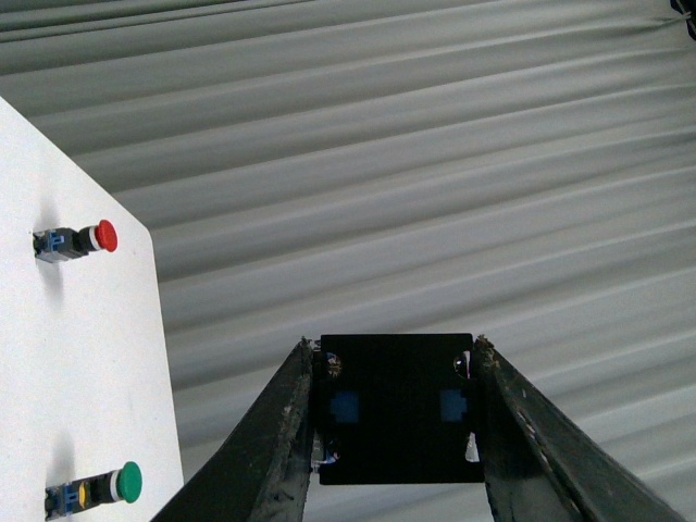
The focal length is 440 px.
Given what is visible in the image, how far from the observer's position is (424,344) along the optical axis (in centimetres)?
9.0

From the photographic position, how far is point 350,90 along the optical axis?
4.023ft

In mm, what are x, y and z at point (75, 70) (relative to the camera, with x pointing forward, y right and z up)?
(1173, -740, 538)

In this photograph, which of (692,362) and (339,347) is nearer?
(339,347)

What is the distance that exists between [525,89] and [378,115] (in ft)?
1.473

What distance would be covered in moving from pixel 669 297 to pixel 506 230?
18.45 inches

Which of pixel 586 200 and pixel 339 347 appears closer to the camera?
pixel 339 347

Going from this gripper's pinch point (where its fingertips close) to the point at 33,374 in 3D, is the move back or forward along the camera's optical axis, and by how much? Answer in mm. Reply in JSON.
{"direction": "forward", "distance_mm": 318}

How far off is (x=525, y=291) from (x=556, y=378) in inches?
9.06

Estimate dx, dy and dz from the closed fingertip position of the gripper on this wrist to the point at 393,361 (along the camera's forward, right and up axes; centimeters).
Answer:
(-1.3, 0.1, 0.2)

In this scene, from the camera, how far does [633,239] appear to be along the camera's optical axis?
118.8 centimetres

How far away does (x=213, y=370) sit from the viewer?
105.5 centimetres

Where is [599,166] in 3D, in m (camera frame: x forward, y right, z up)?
(1.236, 0.725, 0.289)

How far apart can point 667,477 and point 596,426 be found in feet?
0.632

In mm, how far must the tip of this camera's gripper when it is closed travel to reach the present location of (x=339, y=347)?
17

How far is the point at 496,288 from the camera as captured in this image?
3.737 feet

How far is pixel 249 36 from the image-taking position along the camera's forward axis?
1.247m

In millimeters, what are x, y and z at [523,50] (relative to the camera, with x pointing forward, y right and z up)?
(1290, 529, 650)

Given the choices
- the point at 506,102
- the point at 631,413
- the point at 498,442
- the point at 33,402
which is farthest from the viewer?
the point at 506,102

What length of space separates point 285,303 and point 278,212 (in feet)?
0.796

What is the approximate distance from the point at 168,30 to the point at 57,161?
0.844 m

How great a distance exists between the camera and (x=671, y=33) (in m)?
1.336

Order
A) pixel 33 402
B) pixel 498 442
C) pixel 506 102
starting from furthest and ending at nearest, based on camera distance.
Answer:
pixel 506 102
pixel 33 402
pixel 498 442

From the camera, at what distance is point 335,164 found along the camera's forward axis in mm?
1185

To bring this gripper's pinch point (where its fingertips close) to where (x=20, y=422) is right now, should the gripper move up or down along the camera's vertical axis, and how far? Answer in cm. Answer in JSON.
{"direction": "down", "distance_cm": 11.8}

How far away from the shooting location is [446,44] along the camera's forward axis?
1.272 metres

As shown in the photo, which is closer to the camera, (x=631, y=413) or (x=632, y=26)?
(x=631, y=413)
